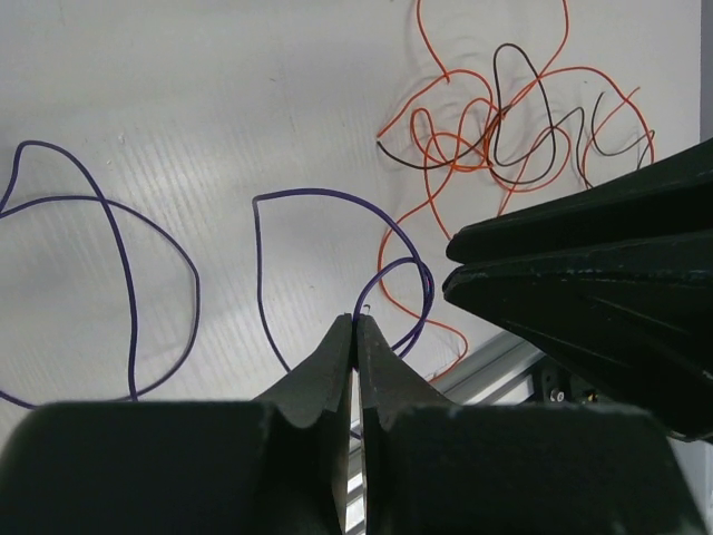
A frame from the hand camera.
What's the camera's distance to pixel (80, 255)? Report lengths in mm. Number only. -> 203
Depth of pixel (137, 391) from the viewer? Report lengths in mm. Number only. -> 225
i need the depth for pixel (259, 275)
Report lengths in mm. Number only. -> 251
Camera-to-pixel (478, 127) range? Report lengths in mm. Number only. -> 323
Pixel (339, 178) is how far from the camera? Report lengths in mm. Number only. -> 269
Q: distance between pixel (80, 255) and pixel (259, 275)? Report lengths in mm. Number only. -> 88
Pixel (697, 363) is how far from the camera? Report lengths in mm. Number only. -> 109
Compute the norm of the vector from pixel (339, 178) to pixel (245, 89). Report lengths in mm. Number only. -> 73
